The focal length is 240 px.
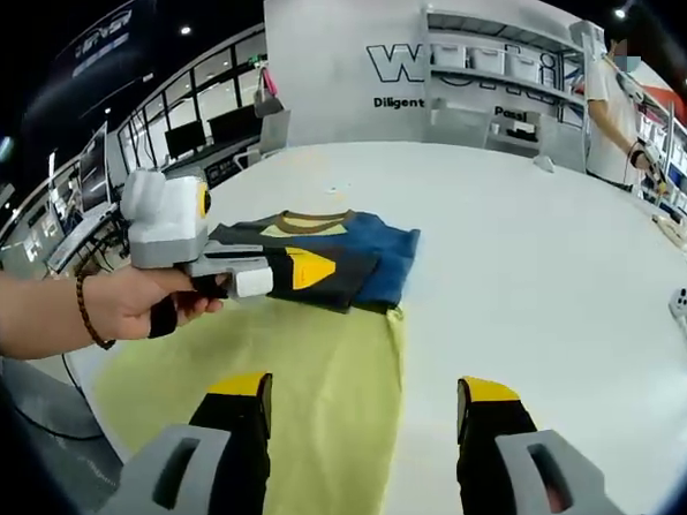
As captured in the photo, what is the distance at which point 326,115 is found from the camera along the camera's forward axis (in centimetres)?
239.7

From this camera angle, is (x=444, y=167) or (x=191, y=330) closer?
(x=191, y=330)

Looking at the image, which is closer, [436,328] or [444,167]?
[436,328]

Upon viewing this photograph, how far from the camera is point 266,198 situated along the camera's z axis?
0.533m

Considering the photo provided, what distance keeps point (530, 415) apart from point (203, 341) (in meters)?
0.319

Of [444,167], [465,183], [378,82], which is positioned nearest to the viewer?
[465,183]

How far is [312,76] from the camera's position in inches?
83.93

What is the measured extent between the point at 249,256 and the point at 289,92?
284.9cm

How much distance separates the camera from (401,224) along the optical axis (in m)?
0.365

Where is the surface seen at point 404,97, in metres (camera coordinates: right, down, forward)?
(0.599, -1.694, 2.099)

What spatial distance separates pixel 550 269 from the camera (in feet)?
0.786

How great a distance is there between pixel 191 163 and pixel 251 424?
7.818ft

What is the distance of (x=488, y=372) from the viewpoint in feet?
0.525

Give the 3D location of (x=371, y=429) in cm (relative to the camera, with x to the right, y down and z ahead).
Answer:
(1.8, 12.3, 14.2)

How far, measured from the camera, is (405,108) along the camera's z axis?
7.120ft

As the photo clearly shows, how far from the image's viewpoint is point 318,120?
2442 mm

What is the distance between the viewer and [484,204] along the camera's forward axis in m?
0.400

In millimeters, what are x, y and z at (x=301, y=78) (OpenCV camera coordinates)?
(-504, -1997, 2157)

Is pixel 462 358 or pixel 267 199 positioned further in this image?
pixel 267 199

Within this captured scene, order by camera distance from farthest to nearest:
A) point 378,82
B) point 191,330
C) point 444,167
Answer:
point 378,82 > point 444,167 > point 191,330

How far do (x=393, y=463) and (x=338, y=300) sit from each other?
0.163m

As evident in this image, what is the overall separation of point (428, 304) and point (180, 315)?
23.8cm

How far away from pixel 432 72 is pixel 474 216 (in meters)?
2.037
